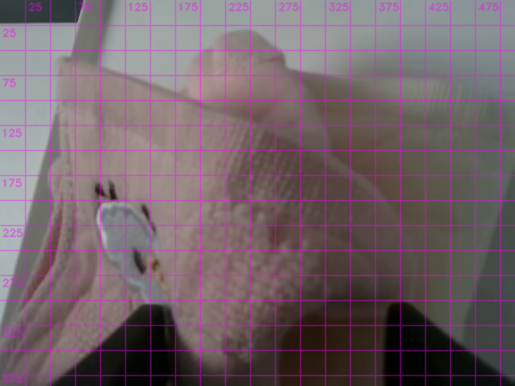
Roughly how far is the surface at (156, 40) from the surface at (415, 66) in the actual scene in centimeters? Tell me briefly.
Straight line: 13.8 centimeters.

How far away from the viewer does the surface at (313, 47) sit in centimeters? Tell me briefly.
Estimated at 21.9 centimeters.

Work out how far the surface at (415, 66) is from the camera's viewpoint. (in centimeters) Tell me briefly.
Around 19.6 centimeters.

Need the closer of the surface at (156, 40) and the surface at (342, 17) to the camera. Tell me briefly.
The surface at (342, 17) is nearer the lens.

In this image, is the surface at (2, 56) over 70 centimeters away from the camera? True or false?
false

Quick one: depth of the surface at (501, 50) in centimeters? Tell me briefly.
I'd say 17.8 centimeters.

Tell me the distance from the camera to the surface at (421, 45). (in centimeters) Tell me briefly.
The camera is 19.6 centimeters from the surface at (421, 45).

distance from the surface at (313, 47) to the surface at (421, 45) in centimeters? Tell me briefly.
That's roughly 4.7 centimeters.

